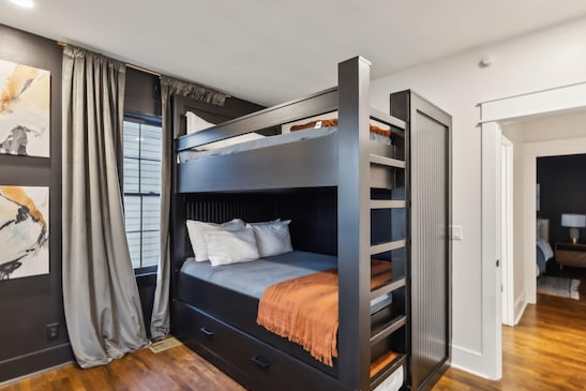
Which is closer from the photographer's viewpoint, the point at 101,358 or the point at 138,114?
the point at 101,358

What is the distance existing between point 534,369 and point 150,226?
11.7 ft

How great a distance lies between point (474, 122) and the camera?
247cm

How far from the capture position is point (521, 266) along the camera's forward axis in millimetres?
3893

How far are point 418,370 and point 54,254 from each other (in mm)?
2818

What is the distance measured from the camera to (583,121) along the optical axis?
3572mm

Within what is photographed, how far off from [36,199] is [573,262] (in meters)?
7.71

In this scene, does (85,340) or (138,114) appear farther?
(138,114)

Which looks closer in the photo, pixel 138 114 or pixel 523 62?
pixel 523 62

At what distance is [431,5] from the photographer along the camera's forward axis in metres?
1.96

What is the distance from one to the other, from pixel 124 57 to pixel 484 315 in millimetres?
3593

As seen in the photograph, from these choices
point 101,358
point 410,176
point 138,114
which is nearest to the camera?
point 410,176

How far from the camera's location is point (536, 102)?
7.28 ft

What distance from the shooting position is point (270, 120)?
2012mm

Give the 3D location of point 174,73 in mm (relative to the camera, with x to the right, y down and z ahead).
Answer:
(-1159, -1177, 2878)

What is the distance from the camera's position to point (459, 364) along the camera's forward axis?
8.01ft

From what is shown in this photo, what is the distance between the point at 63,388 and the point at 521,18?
4.00 m

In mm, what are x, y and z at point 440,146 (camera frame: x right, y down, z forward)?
(1127, -376, 2409)

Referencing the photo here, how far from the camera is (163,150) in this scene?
9.41 ft

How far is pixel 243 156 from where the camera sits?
2195mm

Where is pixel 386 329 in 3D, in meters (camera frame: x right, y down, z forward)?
(0.53, 0.78, 1.74)

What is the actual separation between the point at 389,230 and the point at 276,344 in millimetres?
1202

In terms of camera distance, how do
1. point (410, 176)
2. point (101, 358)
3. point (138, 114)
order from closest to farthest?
point (410, 176)
point (101, 358)
point (138, 114)
